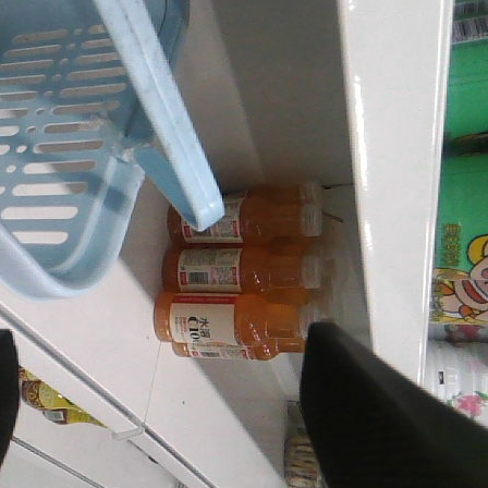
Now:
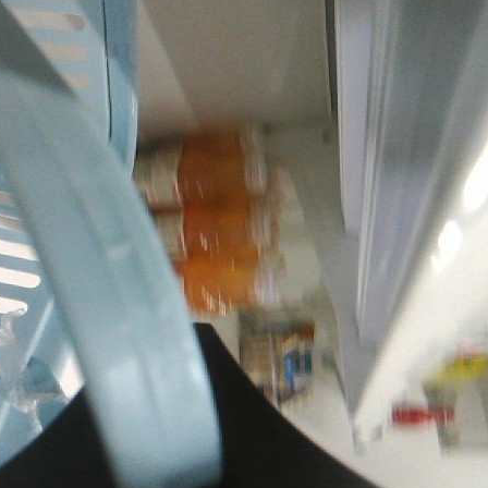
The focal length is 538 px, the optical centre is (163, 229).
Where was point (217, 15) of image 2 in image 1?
[288, 77]
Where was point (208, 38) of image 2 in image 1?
[279, 97]
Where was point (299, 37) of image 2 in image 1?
hidden
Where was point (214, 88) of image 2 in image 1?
[280, 145]
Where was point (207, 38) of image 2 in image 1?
[278, 97]
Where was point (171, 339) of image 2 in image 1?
moved
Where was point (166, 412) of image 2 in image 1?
moved
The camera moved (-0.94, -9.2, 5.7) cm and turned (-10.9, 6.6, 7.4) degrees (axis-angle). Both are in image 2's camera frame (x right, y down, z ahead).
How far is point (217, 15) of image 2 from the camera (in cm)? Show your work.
Same point in image 1: (288, 77)
Lens distortion: small
With the camera's turn undone = (288, 77) rotated by (10.9, -6.6, -7.4) degrees = (203, -49)
Parallax in y = -49 - 15 = -64 px
Pixels from centre = -49 - 229 = -278 px
Depth = (focal length * move down - pixels from centre * move ahead) / parallax = (538 * (-9.2) - (-278) * 5.7) / (-64) = (-4949.6 - (-1584.6)) / (-64) = -3365 / (-64) = 52.6 cm
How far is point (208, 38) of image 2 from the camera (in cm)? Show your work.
Same point in image 1: (279, 97)
Lens distortion: small
With the camera's turn undone = (279, 97) rotated by (10.9, -6.6, -7.4) degrees = (196, -26)
Parallax in y = -26 - 38 = -64 px
Pixels from centre = -26 - 229 = -255 px
Depth = (focal length * move down - pixels from centre * move ahead) / parallax = (538 * (-9.2) - (-255) * 5.7) / (-64) = (-4949.6 - (-1453.5)) / (-64) = -3496.1 / (-64) = 54.6 cm
